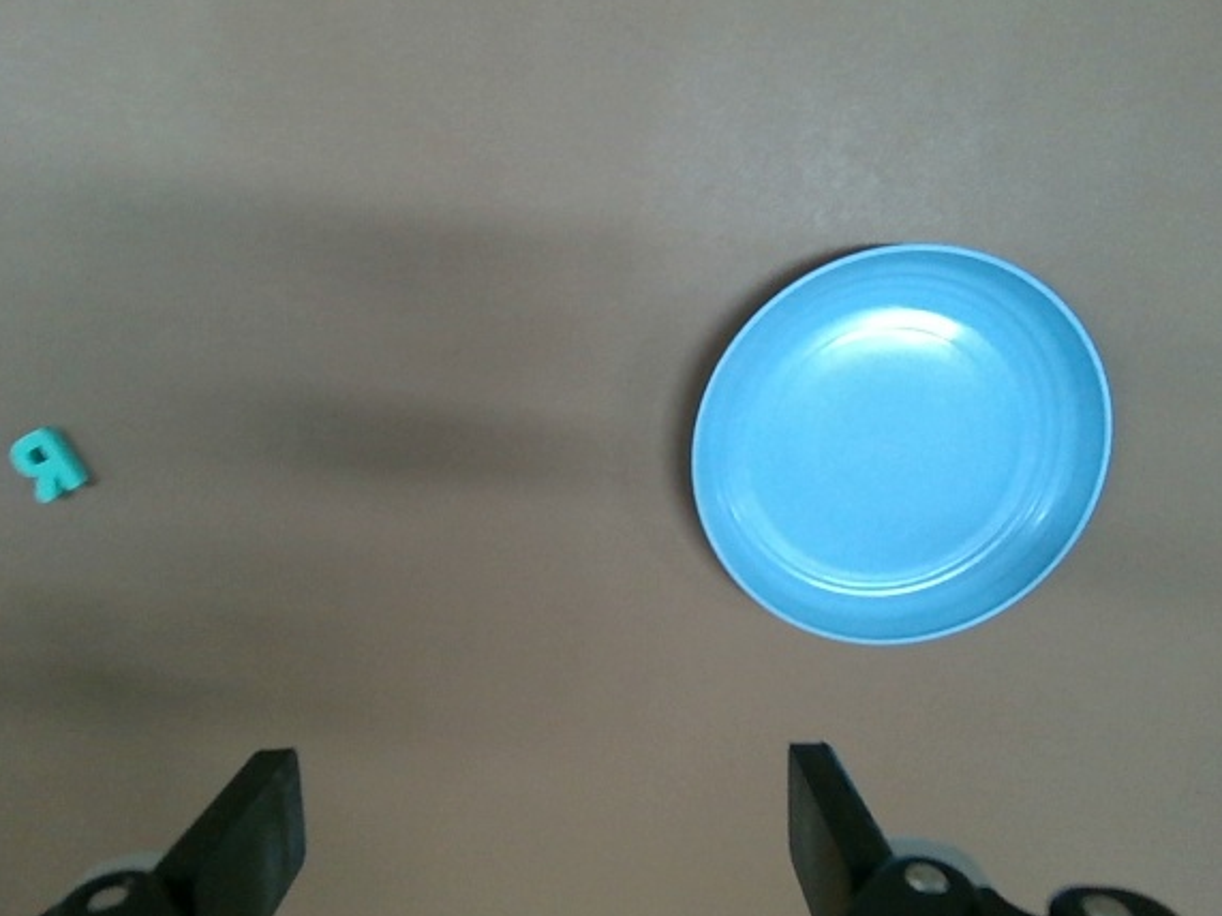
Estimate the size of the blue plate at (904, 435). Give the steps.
Actual size: about 19.6 cm
Edges: (751, 595), (1052, 294)
Apparent size = sqrt((1052 - 751)^2 + (595 - 294)^2) = 426 px
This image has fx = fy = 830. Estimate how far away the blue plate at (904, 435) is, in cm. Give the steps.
Distance = focal length * actual size / apparent size = 830 * 19.6 / 426 = 38.2 cm
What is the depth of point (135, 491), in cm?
42.9
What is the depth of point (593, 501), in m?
0.426
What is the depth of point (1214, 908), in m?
0.487
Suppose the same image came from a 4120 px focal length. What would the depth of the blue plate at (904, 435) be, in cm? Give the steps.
Distance = focal length * actual size / apparent size = 4120 * 19.6 / 426 = 189.6 cm
